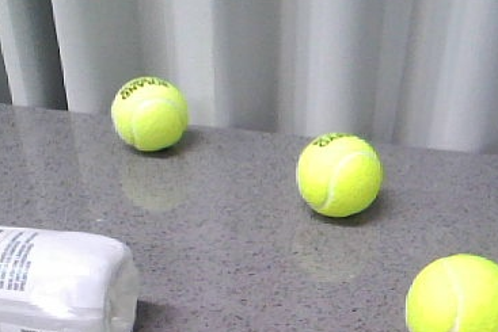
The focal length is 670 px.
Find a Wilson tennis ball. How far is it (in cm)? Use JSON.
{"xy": [149, 107], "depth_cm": 59.4}
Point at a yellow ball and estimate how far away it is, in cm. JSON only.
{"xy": [466, 304], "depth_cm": 36.9}
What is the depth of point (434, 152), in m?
0.656
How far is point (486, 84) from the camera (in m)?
0.628
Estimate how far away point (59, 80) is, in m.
0.732
